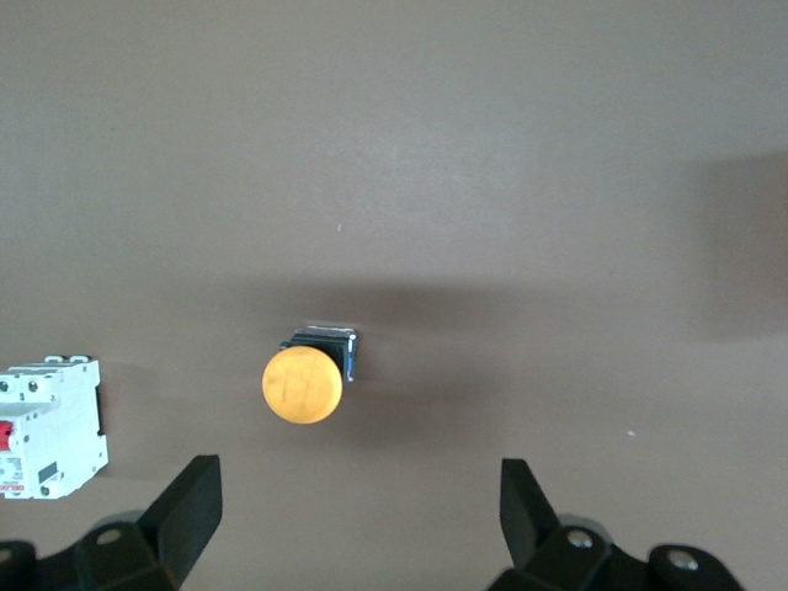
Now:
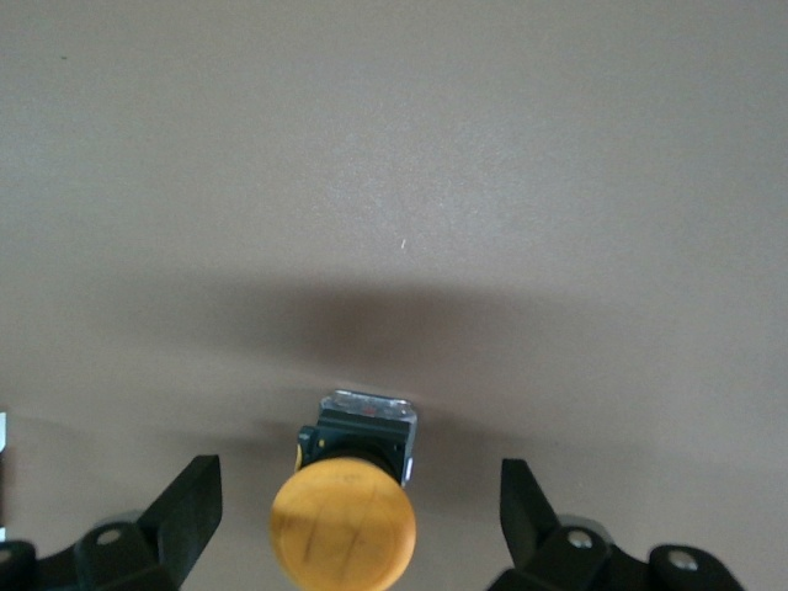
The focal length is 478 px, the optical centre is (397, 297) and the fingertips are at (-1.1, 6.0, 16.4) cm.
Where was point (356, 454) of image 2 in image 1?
[308, 347]
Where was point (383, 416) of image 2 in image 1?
[332, 335]
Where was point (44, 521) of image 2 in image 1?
[133, 430]
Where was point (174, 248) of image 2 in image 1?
[193, 244]
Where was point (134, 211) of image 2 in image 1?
[166, 222]
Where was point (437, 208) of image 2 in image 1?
[358, 202]
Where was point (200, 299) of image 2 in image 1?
[213, 276]
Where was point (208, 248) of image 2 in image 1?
[215, 242]
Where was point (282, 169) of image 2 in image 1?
[257, 187]
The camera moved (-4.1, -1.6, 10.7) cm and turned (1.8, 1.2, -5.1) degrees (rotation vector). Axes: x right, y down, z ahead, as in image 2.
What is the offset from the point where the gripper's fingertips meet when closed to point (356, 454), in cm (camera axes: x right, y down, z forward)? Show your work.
Match in image 1: (308, 347)
Lens distortion: small
Corrected for the turn = (308, 347) rotated by (-1.8, -1.2, 5.1) degrees = (292, 354)
Disparity in y = 354 − 454 = -100 px
Pixels from centre = 354 − 297 = 57 px
Depth = (focal length × move down − pixels from centre × move ahead) ÷ disparity = (478 × (-1.6) − 57 × 10.7) ÷ (-100) = (-764.8 − 609.9) ÷ (-100) = -1374.7 ÷ (-100) = 13.7 cm
Right of the camera = (x − centre x) × depth ÷ focal length = (356 − 397) × 13.7 ÷ 478 = -1.2 cm
Down from the camera = (y − centre y) × depth ÷ focal length = (454 − 297) × 13.7 ÷ 478 = 4.5 cm
From the fingertips = (right, down, depth) − fingertips = (-1.2, 4.5, 13.7) − (-1.1, 6.0, 16.4) = (-0.1, -1.5, -2.7) cm
Between the fingers? maybe
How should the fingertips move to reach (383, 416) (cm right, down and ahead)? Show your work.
Match in image 1: (332, 335)
Lens distortion: small
Corrected for the turn = (332, 335) rotated by (-1.8, -1.2, 5.1) degrees = (318, 344)
Disparity in y = 344 − 416 = -72 px
Pixels from centre = 344 − 297 = 47 px
Depth = (focal length × move down − pixels from centre × move ahead) ÷ disparity = (478 × (-1.6) − 47 × 10.7) ÷ (-72) = (-764.8 − 502.9) ÷ (-72) = -1267.7 ÷ (-72) = 17.6 cm
Right of the camera = (x − centre x) × depth ÷ focal length = (383 − 397) × 17.6 ÷ 478 = -0.5 cm
Down from the camera = (y − centre y) × depth ÷ focal length = (416 − 297) × 17.6 ÷ 478 = 4.4 cm
From the fingertips = (right, down, depth) − fingertips = (-0.5, 4.4, 17.6) − (-1.1, 6.0, 16.4) = (0.6, -1.6, 1.2) cm
Between the fingers? maybe
